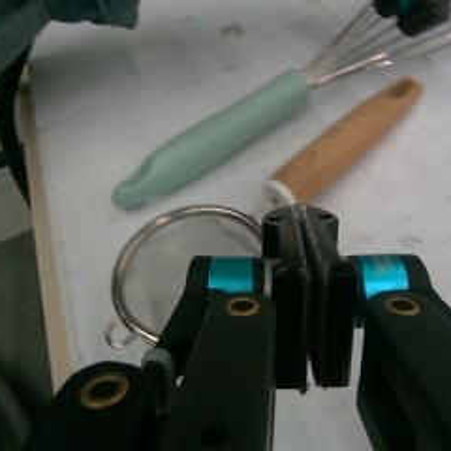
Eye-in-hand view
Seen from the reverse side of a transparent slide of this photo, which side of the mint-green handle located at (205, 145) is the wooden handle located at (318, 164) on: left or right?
left
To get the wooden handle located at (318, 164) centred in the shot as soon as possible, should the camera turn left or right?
right
